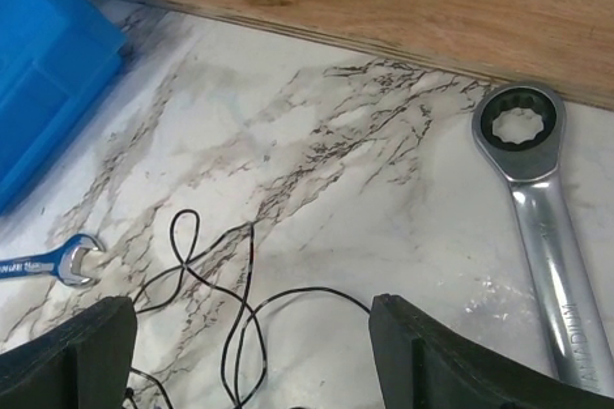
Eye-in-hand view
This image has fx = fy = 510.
<question>From the wrist camera, does the spanner at (528, 163) show up left or right of the gripper?</question>
<answer>right</answer>
<question>The board at (575, 9) sits on which side of the fingers, left or right?</question>
<answer>right</answer>
<question>how far ahead of the gripper tips is the spanner at (528, 163) along its axis
Report lengths in cm. Leave out the unit.</question>
<answer>6.0</answer>
